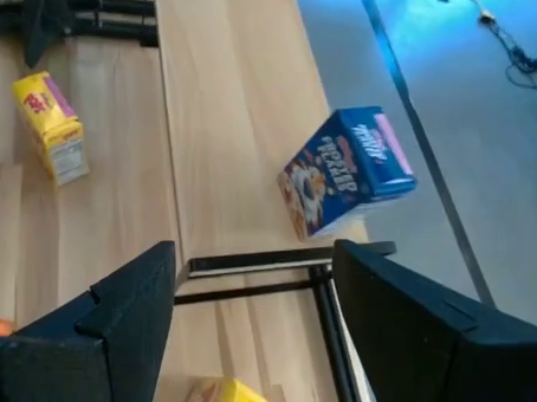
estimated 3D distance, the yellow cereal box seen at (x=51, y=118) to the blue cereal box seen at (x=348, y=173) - 28.7 cm
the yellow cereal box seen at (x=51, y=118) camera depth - 38.1 cm
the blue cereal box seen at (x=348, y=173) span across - 7.8 cm
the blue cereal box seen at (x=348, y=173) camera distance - 29.8 cm
